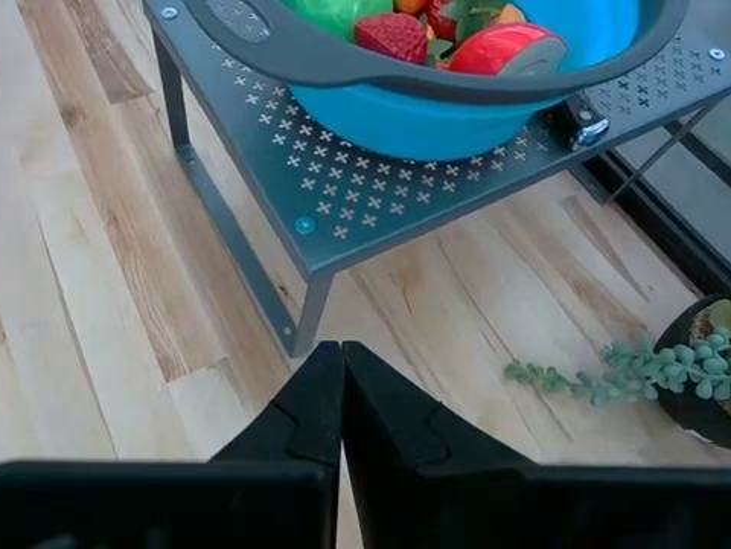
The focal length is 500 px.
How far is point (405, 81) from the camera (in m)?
0.17
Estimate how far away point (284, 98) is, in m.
0.27
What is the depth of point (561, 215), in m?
0.42
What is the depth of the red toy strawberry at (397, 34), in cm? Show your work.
Actual size ≈ 3.3 cm
Opposite edges: (357, 25), (426, 42)
Apparent size = √((426 - 357)² + (42 - 25)²) = 71 px
Depth = focal length × actual size / apparent size = 500 × 3.3 / 71 = 23.2 cm
